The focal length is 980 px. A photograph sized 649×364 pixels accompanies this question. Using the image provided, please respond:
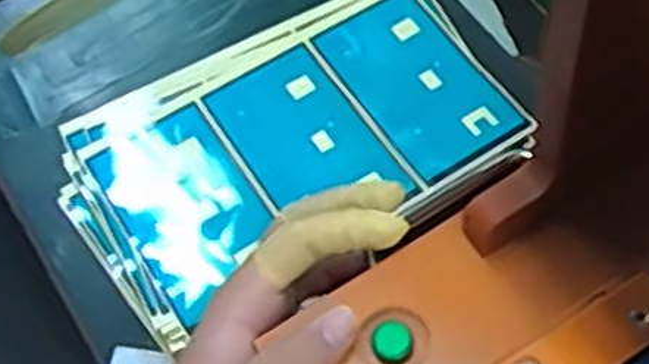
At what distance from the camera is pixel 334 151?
1.852 feet

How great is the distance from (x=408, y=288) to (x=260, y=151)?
0.18 metres

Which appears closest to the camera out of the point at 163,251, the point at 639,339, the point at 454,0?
the point at 639,339

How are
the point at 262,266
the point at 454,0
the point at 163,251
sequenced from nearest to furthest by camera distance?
the point at 262,266 < the point at 163,251 < the point at 454,0

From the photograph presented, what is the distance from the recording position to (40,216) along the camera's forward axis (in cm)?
59.0

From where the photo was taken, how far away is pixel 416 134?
1.852 feet

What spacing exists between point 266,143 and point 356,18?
102 mm

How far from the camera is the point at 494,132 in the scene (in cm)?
55.6

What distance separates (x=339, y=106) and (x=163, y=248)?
0.13 metres

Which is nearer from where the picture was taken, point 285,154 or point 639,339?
point 639,339

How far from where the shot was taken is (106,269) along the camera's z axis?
553 millimetres

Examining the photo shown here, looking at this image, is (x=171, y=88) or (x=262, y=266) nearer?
(x=262, y=266)

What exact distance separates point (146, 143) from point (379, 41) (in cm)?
15.2

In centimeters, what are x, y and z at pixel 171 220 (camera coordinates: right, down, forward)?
(-8.7, 2.2, 56.8)

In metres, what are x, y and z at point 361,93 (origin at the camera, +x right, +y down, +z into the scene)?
(0.022, -0.053, 0.584)

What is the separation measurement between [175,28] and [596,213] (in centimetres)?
34.0

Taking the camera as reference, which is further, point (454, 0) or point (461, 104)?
point (454, 0)

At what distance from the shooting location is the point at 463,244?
420 millimetres

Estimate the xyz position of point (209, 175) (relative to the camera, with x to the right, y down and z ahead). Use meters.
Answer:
(-0.067, -0.004, 0.575)

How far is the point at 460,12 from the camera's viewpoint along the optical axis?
2.137 ft

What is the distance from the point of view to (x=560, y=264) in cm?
41.8

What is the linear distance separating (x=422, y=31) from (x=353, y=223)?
0.22 m

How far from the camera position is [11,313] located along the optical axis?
1766 mm
